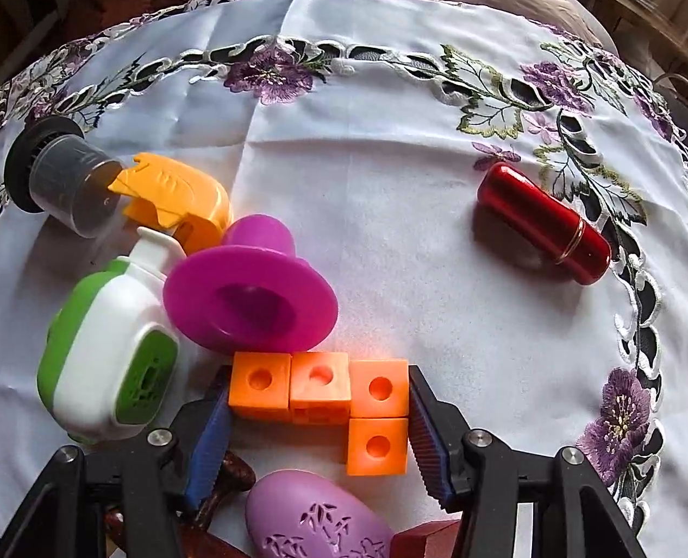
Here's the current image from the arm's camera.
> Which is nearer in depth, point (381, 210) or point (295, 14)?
I'd say point (381, 210).
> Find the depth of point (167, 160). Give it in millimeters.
Roughly 131 millimetres.
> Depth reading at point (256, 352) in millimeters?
The depth is 111 millimetres.
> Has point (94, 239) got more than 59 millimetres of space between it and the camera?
Yes.
